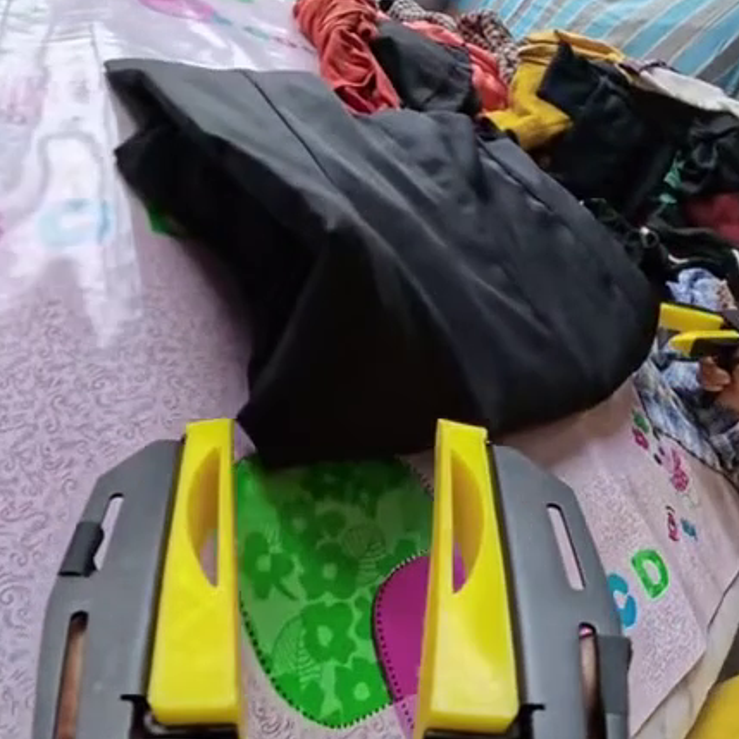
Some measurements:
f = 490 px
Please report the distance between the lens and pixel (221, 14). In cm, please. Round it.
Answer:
74 cm
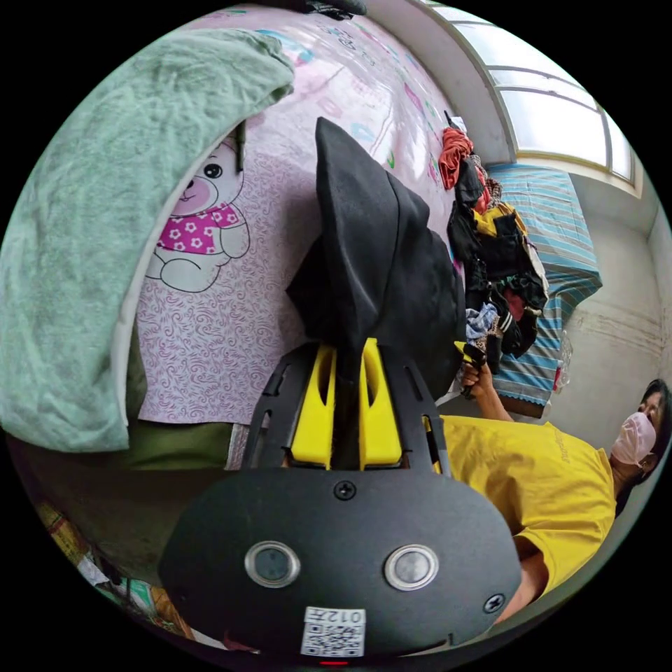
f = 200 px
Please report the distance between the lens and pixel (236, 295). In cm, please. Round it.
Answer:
18 cm
